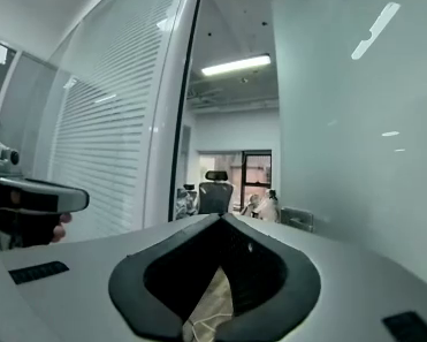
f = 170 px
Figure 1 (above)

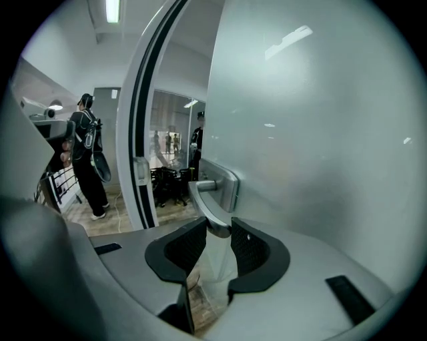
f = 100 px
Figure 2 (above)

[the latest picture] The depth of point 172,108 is 2.162 metres.
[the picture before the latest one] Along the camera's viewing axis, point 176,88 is 0.397 metres out.
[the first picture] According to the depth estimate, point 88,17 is 0.850 metres from the camera.
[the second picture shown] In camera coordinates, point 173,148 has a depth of 2.386 metres.
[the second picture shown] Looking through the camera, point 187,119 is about 2.475 metres away.
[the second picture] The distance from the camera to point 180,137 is 2.448 metres.
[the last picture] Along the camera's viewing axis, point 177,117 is 2.303 metres out.
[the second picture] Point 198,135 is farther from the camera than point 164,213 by 0.436 metres.
